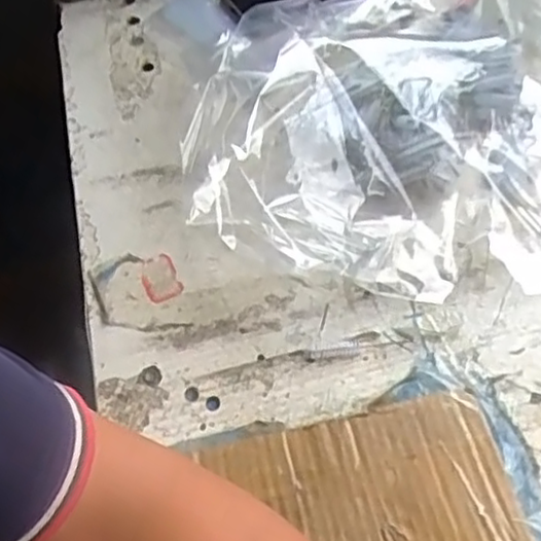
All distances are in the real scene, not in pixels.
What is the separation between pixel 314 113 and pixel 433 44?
0.103 meters

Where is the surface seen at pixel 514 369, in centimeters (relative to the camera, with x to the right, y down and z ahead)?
(14.8, 6.0, 44.5)

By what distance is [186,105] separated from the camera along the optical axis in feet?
1.930

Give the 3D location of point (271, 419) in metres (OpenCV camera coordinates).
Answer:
(0.000, 0.088, 0.434)

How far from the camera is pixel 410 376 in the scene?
44.3 cm

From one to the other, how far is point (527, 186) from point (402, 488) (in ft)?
0.760

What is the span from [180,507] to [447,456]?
0.162 m

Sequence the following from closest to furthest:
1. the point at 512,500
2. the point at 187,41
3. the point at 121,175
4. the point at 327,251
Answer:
the point at 512,500
the point at 327,251
the point at 121,175
the point at 187,41

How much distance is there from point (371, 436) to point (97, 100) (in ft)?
1.166

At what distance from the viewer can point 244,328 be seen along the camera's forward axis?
1.541 feet

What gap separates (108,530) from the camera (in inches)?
12.75

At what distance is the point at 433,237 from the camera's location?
489 mm

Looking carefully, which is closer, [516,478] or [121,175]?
[516,478]

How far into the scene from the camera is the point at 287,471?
0.415 m

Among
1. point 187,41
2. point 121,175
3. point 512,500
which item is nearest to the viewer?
point 512,500

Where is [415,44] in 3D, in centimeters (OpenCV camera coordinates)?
(10.7, -16.8, 52.8)

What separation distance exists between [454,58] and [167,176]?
23.5 cm

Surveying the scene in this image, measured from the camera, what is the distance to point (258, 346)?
0.463 m

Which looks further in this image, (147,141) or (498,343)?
(147,141)

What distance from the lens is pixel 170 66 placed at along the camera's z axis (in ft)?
2.003

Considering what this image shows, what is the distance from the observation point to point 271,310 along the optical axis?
0.476 meters

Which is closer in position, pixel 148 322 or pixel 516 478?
pixel 516 478

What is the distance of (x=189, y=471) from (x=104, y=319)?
0.528 feet
